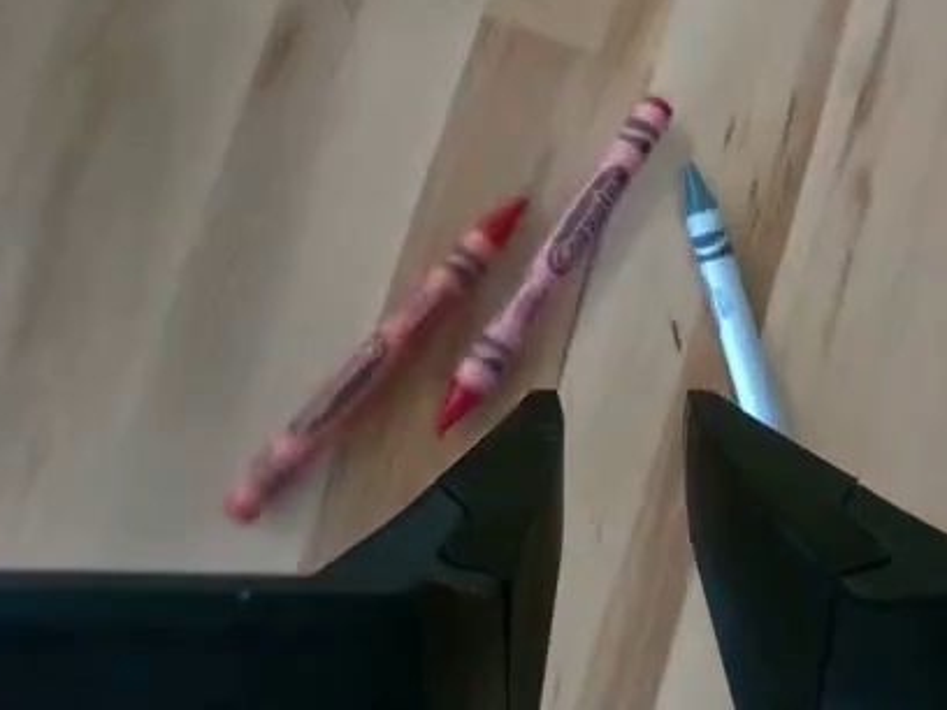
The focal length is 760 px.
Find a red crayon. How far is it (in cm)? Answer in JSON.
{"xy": [316, 423], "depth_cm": 16.5}
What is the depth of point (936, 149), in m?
0.194
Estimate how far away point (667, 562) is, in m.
0.178
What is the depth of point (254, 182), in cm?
16.8
